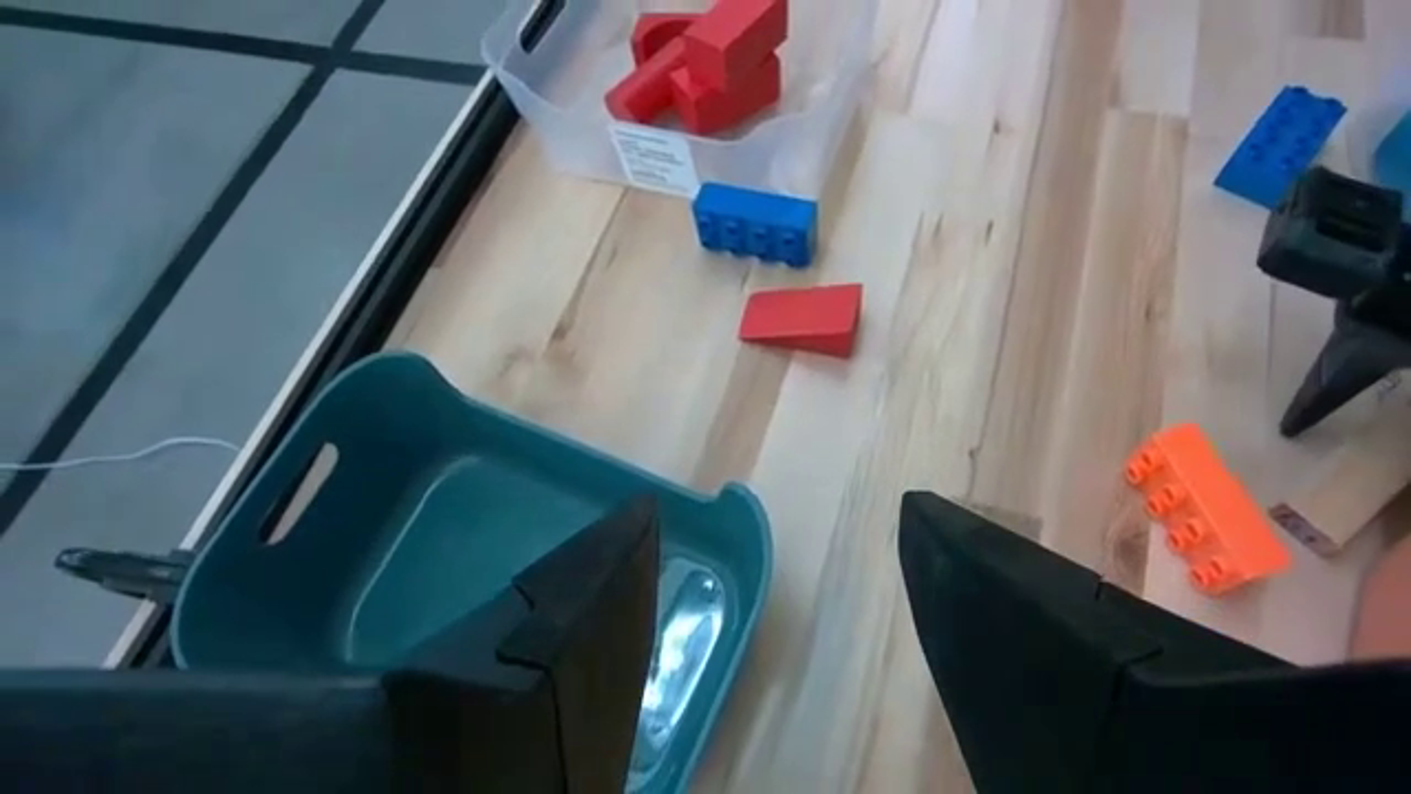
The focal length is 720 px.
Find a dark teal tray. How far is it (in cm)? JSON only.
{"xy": [457, 488], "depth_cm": 35.5}
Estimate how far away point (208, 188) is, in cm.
181.6
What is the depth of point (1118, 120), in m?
0.412
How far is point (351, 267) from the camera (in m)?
1.627
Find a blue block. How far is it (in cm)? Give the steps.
Position in the image: (1275, 153)
Edges: (1244, 195), (1317, 98)
Apparent span = √((1317 − 1244)² + (195 − 98)²) = 121 px
Physical span ≈ 6.4 cm
Depth = focal length × physical span ÷ apparent span = 720 × 6.4 ÷ 121 = 38.1 cm
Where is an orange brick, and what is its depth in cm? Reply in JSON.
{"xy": [1222, 539], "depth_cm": 27.5}
